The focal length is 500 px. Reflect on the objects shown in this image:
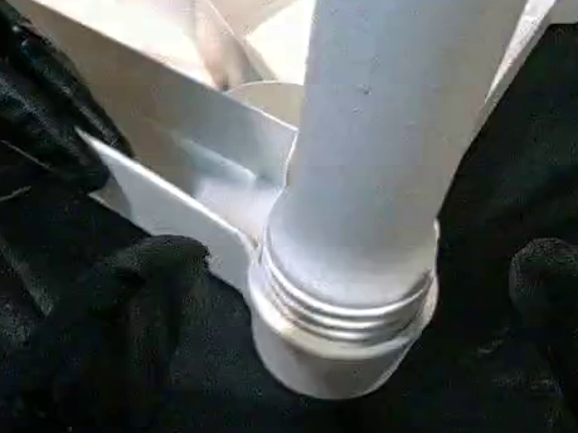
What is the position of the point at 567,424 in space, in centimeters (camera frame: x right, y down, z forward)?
(9.3, 7.0, 16.0)

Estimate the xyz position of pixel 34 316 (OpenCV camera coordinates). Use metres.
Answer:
(-0.089, 0.035, 0.181)

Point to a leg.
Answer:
(379, 117)

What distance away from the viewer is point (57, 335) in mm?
66

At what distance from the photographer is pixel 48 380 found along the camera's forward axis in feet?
0.195

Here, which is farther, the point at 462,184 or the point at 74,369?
the point at 462,184

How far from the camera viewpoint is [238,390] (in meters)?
0.164

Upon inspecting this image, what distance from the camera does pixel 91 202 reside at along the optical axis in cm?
22.1

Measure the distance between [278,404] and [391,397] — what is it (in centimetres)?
3.7

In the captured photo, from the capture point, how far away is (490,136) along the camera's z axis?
26.9 cm

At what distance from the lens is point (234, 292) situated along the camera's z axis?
0.192 meters

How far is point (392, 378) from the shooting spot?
0.169 metres

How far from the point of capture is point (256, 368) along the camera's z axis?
17.1cm

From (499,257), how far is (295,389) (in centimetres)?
10.7

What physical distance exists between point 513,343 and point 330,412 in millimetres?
74

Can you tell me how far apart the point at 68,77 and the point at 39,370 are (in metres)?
0.165
